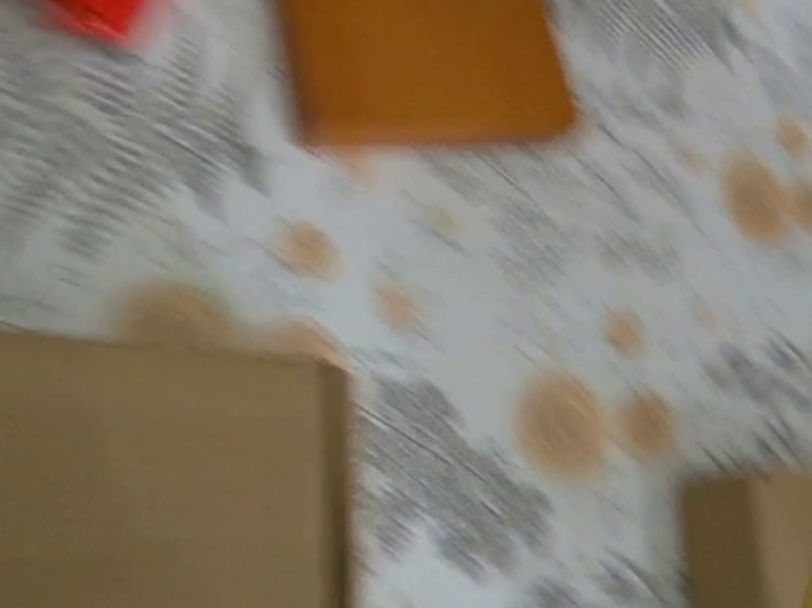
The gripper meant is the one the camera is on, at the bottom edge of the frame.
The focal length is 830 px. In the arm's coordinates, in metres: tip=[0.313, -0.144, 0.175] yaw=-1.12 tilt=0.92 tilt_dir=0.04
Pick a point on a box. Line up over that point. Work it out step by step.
Box: pixel (141, 504)
Going straight down, the gripper lands at: (155, 598)
Gap right in the image ≈ -0.004 m
Gap up in the image ≈ 0.021 m
Image right, in the arm's axes = (cos(yaw), sin(yaw)) = (cos(-1.12), sin(-1.12)) = (0.436, -0.900)
Image up, in the arm's axes = (-sin(yaw), cos(yaw)) = (0.900, 0.436)
Move = gap right * image right + gap up * image up = -0.004 * (0.436, -0.900) + 0.021 * (0.900, 0.436) = (0.017, 0.013) m
New position = tip + move = (0.313, -0.144) + (0.017, 0.013) = (0.330, -0.131) m
Length of the move = sqrt(0.017^2 + 0.013^2) = 0.021 m
Lined up already (within 0.02 m)? 0.021 >= 0.02, so no
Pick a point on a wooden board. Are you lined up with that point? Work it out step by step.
Wooden board: pixel (419, 37)
Going straight down, the gripper lands at: (155, 598)
Gap right in the image ≈ 0.088 m
Gap up in the image ≈ 0.197 m
Image right, in the arm's axes = (cos(yaw), sin(yaw)) = (cos(-1.12), sin(-1.12)) = (0.436, -0.900)
Image up, in the arm's axes = (-sin(yaw), cos(yaw)) = (0.900, 0.436)
Move = gap right * image right + gap up * image up = 0.088 * (0.436, -0.900) + 0.197 * (0.900, 0.436) = (0.216, 0.007) m
New position = tip + move = (0.313, -0.144) + (0.216, 0.007) = (0.529, -0.137) m
Length of the move = sqrt(0.216^2 + 0.007^2) = 0.216 m
Lined up (within 0.02 m)? 0.216 >= 0.02, so no
